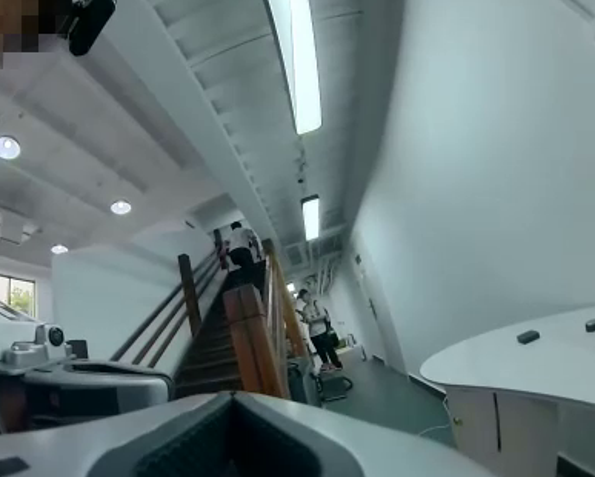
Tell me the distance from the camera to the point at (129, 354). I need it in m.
approx. 1.60 m
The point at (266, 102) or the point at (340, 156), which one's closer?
the point at (266, 102)
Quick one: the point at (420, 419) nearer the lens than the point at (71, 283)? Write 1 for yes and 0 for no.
0
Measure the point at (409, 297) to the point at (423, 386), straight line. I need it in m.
approx. 1.06 m
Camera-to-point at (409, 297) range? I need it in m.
approx. 2.34 m
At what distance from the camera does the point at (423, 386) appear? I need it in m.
approx. 2.25 m
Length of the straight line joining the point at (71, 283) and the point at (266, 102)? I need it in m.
approx. 2.21 m
